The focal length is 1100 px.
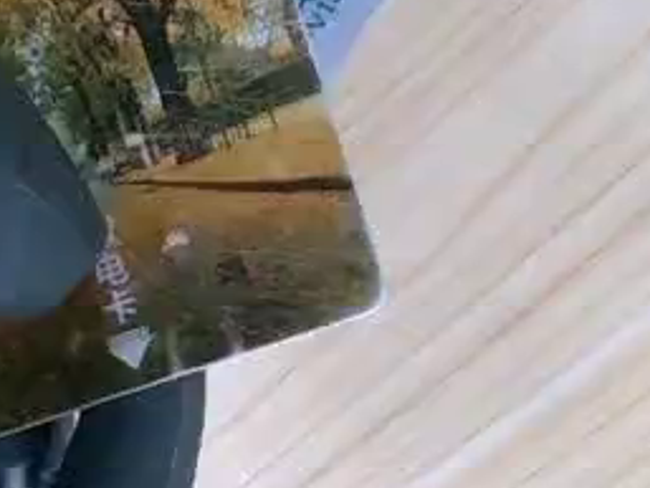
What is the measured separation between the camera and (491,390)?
0.178 metres

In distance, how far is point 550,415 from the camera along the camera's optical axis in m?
0.183

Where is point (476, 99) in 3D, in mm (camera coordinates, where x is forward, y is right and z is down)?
(155, 19, -18)

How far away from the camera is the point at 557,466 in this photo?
188 millimetres

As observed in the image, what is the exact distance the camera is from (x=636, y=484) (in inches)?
7.59

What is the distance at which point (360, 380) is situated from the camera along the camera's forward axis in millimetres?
173

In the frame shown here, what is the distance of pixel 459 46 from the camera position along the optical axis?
151mm

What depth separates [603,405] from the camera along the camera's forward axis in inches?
7.22

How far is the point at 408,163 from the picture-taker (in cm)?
15.7

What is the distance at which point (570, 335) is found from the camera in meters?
0.176

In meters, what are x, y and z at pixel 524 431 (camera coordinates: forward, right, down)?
(0.184, 0.031, 0.030)

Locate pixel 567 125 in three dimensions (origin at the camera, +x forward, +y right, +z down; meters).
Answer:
(0.159, 0.031, -0.015)
